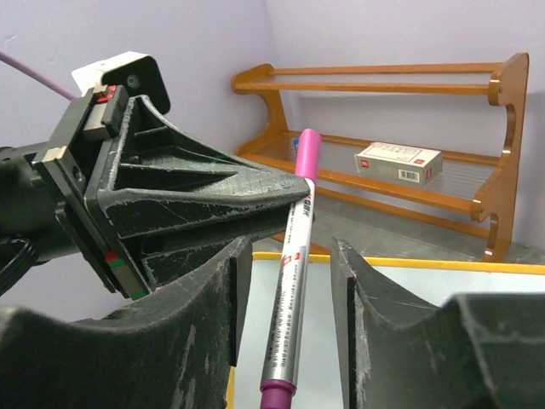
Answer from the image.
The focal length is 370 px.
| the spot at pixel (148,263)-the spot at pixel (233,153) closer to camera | The spot at pixel (148,263). |
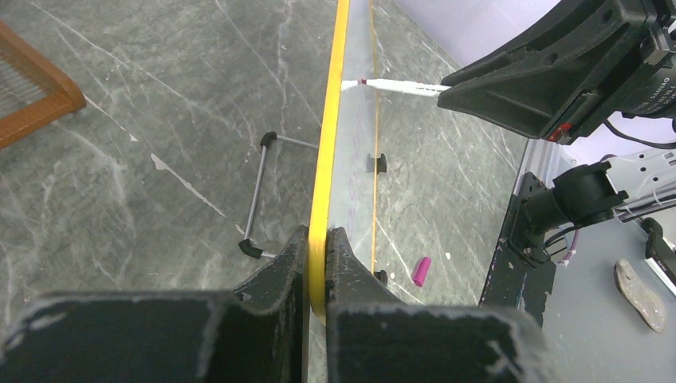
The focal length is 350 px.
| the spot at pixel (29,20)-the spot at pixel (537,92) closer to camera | The spot at pixel (537,92). |
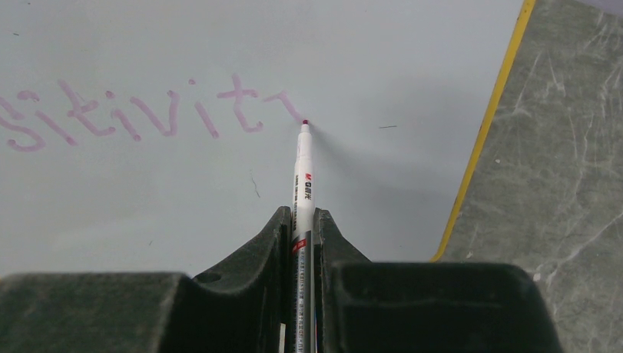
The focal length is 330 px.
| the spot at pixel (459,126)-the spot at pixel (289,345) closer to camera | The spot at pixel (289,345). |
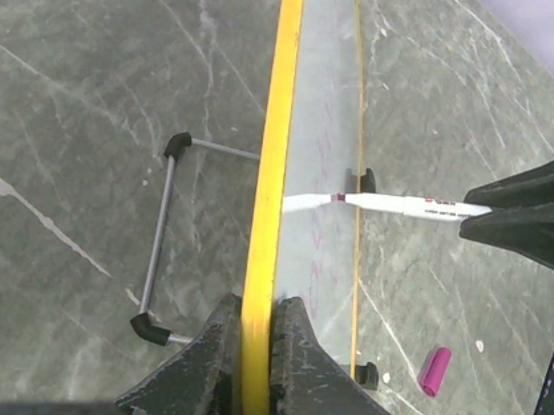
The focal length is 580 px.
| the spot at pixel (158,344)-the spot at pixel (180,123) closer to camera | The spot at pixel (158,344). |
